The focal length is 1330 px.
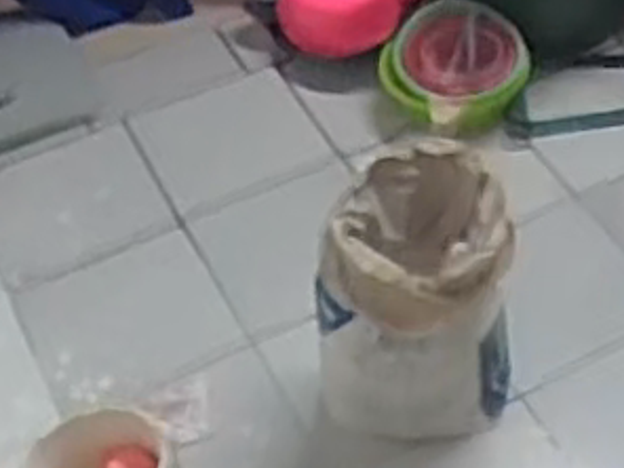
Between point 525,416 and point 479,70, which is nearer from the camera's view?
point 525,416

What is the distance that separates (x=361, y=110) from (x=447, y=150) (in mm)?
707

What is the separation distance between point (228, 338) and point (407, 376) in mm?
505

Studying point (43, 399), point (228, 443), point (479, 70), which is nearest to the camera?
point (228, 443)

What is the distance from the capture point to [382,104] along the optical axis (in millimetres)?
2414

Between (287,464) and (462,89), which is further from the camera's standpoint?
(462,89)

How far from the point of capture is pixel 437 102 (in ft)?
7.682

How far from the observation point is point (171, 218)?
221.8 centimetres

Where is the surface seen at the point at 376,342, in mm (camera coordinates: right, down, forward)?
(84, 138, 1715)

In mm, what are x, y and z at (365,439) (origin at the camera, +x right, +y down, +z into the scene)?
(78, 289, 1900)

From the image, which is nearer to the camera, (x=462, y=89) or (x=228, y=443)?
(x=228, y=443)

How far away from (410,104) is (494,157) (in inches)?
10.10

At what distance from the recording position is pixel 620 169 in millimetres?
2239

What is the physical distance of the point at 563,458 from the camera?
6.318 ft

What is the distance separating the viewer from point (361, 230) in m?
1.690

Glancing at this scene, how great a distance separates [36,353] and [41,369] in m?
0.027

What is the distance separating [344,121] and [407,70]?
0.602 ft

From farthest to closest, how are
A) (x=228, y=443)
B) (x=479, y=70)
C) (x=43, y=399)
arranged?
(x=479, y=70) > (x=43, y=399) > (x=228, y=443)

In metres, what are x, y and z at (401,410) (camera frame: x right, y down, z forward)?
(0.125, 0.241, 1.840)

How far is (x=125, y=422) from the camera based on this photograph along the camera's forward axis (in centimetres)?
176.8

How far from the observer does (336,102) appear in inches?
93.88

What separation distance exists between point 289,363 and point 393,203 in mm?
393

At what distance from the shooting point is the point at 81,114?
8.329ft
